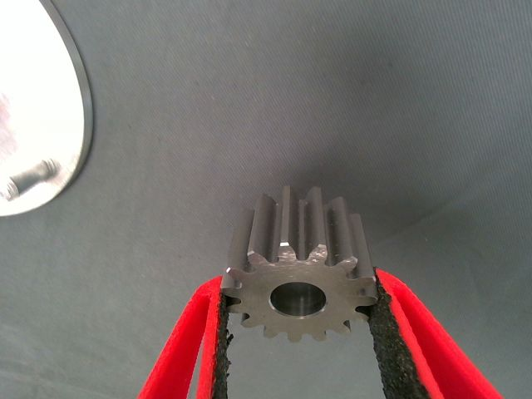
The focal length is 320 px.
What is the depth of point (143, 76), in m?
0.139
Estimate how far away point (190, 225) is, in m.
0.176
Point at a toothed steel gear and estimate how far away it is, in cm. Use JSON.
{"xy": [300, 274], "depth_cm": 8.1}
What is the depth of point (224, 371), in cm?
7.0
